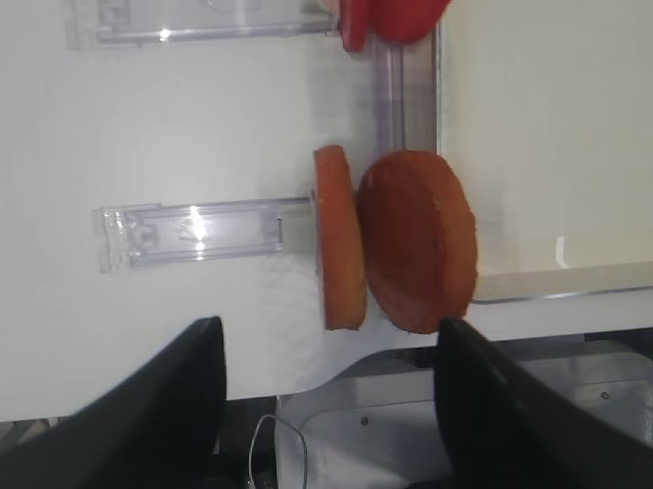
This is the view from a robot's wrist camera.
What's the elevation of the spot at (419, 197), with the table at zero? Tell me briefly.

Its height is 8.1 cm.

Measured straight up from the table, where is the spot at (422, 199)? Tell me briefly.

Its height is 8.2 cm.

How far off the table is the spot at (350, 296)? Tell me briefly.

Its height is 9.9 cm.

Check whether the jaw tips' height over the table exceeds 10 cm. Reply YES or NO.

YES

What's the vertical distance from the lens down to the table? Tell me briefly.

The camera is at 30.4 cm.

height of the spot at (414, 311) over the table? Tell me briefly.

It's 6.7 cm up.

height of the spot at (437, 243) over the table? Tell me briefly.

It's 9.1 cm up.

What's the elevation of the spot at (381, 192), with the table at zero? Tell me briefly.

Its height is 4.8 cm.

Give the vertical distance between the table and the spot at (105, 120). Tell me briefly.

It's 0.0 cm up.

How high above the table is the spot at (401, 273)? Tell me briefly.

It's 6.1 cm up.

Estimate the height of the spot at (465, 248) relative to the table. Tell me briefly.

Its height is 9.4 cm.

